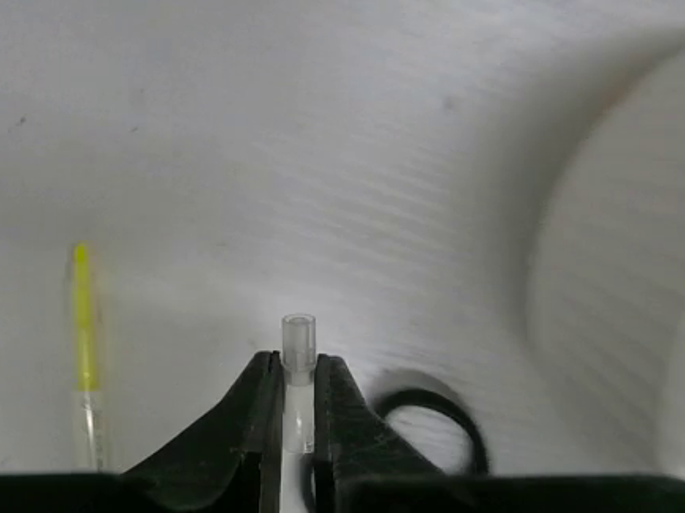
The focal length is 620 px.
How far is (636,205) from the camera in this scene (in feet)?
0.419

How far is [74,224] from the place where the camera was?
0.598 ft

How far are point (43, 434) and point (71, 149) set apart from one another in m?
0.094

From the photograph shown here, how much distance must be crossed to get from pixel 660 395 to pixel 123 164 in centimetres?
14.9

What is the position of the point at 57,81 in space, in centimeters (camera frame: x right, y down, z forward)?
(-8.0, -4.9, 17.3)

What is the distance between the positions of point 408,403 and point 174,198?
9.7cm

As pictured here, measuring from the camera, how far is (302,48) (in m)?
0.177

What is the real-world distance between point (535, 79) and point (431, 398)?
0.336ft

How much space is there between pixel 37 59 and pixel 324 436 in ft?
0.461

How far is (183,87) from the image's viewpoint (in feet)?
0.580

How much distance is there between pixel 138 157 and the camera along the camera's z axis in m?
0.180

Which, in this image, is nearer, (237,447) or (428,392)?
(237,447)

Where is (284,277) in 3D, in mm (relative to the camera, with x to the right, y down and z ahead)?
(-18, 7, 191)

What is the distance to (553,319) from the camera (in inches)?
6.20

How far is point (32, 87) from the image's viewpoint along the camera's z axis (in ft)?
0.567

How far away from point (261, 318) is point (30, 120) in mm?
87

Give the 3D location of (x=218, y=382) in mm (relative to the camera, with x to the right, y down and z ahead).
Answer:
(-40, 41, 197)

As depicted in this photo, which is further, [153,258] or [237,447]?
[153,258]

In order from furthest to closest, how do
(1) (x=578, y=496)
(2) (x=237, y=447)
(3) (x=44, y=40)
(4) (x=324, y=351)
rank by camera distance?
1. (4) (x=324, y=351)
2. (3) (x=44, y=40)
3. (2) (x=237, y=447)
4. (1) (x=578, y=496)

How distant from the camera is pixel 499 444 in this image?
212 mm

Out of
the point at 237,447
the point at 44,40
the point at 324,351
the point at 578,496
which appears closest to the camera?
the point at 578,496

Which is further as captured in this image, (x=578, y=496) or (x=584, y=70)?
(x=584, y=70)

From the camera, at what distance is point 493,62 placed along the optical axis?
0.183 m
